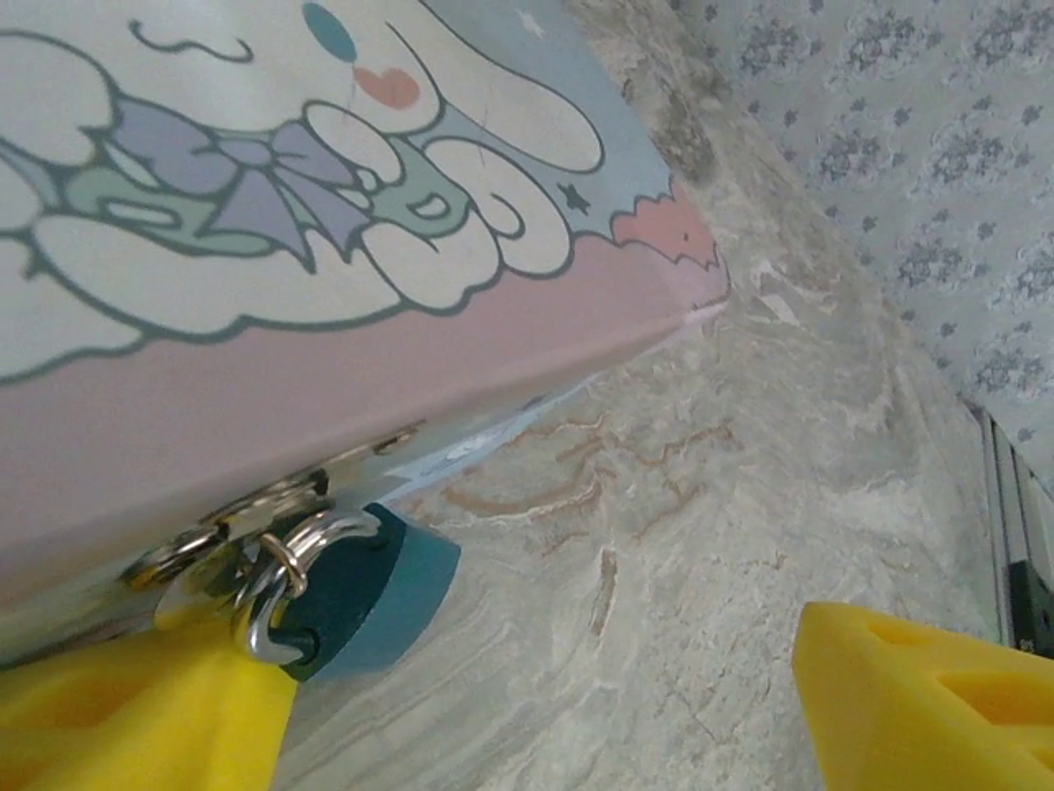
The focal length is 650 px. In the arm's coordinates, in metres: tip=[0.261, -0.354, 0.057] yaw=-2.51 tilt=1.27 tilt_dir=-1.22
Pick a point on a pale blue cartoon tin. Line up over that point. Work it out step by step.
Pale blue cartoon tin: at (330, 248)
Where the gripper would land: (386, 697)
Offset right in the image ≈ -0.052 m
Offset up in the image ≈ 0.017 m
Image right, in the arm's axes = (cos(yaw), sin(yaw)) = (cos(-2.51), sin(-2.51)) = (-0.807, -0.590)
Image up, in the arm's axes = (-sin(yaw), cos(yaw)) = (0.590, -0.807)
Move = offset right · image right + offset up · image up = -0.052 · (-0.807, -0.590) + 0.017 · (0.590, -0.807) = (0.052, 0.017) m
New position = tip + move = (0.261, -0.354) + (0.052, 0.017) = (0.313, -0.337) m
Distance to move = √(0.052² + 0.017²) = 0.055 m
Lined up before moving (within 0.02 m)? 0.055 ≥ 0.02, so no
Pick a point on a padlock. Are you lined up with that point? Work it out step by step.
Padlock: at (366, 590)
Where the gripper would land: (386, 697)
Offset right in the image ≈ -0.023 m
Offset up in the image ≈ 0.004 m
Image right, in the arm's axes = (cos(yaw), sin(yaw)) = (cos(-2.51), sin(-2.51)) = (-0.807, -0.590)
Image up, in the arm's axes = (-sin(yaw), cos(yaw)) = (0.590, -0.807)
Move = offset right · image right + offset up · image up = -0.023 · (-0.807, -0.590) + 0.004 · (0.590, -0.807) = (0.021, 0.010) m
New position = tip + move = (0.261, -0.354) + (0.021, 0.010) = (0.282, -0.344) m
Distance to move = √(0.021² + 0.010²) = 0.023 m
Lined up (within 0.02 m)? 0.023 ≥ 0.02, so no
